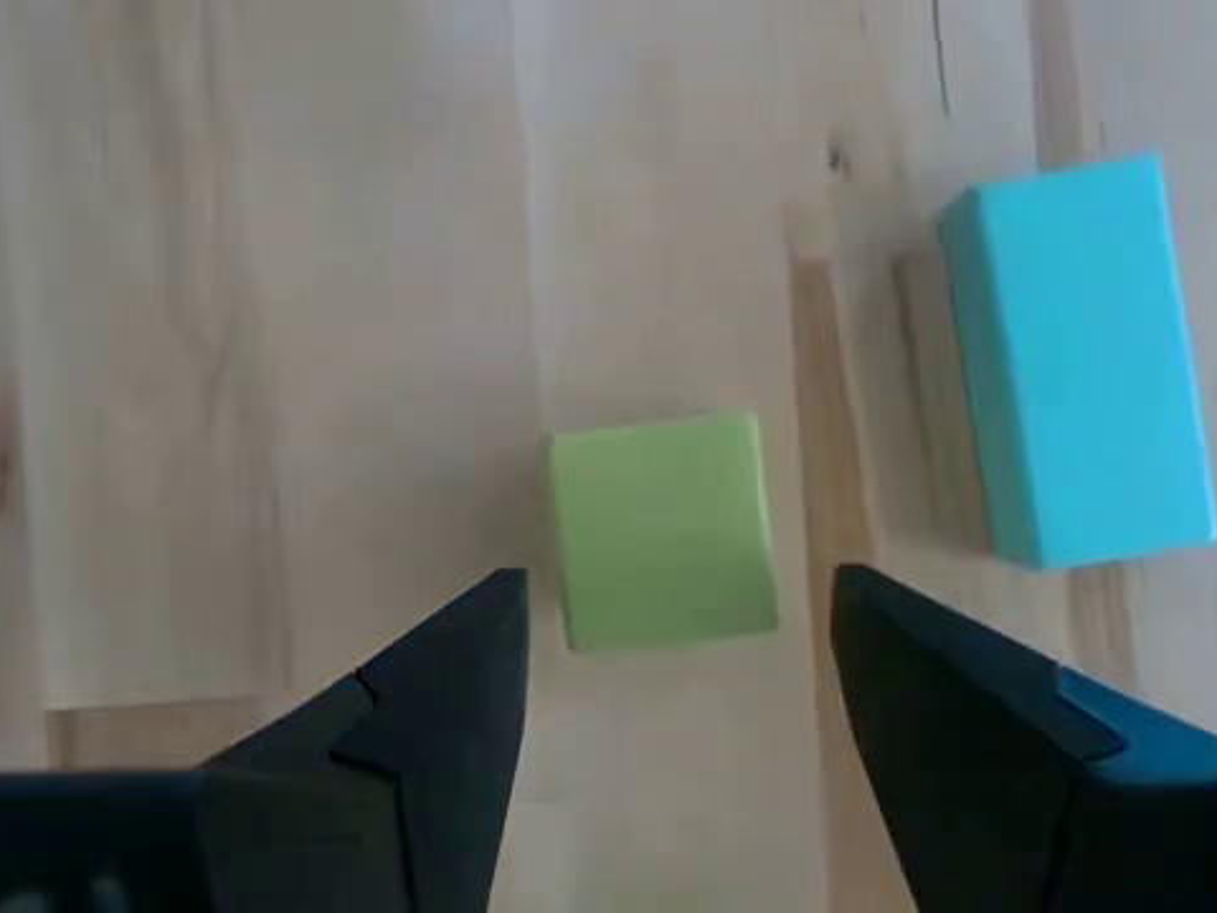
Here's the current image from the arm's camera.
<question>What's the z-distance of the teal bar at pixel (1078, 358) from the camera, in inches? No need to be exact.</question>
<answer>~5 in.</answer>
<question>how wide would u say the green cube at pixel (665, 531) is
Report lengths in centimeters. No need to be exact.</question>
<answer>~3 cm.</answer>
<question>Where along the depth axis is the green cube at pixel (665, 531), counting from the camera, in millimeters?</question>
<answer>~114 mm.</answer>
